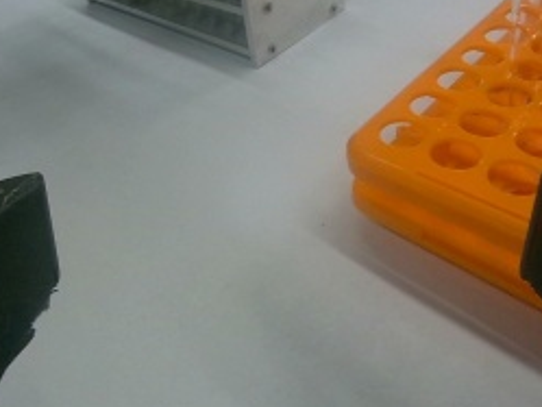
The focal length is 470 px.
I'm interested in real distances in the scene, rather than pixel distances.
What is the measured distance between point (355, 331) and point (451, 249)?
0.05 metres

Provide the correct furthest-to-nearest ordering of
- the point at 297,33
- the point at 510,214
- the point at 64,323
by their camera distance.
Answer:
the point at 297,33, the point at 64,323, the point at 510,214

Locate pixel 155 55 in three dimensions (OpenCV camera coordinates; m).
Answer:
(-0.091, -0.117, 0.368)

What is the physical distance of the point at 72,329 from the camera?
0.665 feet

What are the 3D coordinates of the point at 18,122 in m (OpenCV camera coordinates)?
(-0.178, -0.057, 0.325)

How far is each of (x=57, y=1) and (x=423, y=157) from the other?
452mm

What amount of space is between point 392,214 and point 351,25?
0.698ft

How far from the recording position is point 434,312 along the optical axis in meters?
0.19

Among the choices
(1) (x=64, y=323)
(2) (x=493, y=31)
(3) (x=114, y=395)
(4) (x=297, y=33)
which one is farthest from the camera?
(4) (x=297, y=33)

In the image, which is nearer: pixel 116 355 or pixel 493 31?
pixel 116 355

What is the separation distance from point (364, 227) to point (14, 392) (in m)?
0.16

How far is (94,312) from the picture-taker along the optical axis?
0.682ft

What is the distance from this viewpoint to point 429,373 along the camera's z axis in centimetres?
17.4

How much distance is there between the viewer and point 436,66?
0.22 meters

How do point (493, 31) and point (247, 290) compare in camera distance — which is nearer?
point (247, 290)

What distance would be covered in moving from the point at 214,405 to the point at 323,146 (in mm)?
149

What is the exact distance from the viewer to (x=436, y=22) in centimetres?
34.4

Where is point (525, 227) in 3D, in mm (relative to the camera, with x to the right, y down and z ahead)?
(81, 8, 154)

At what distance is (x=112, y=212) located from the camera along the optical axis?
251 mm

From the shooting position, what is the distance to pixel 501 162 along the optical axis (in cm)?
17.4

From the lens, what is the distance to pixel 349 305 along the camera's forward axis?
196 mm

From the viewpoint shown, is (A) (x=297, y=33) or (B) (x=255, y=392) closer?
(B) (x=255, y=392)

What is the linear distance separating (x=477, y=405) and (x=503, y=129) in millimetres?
102
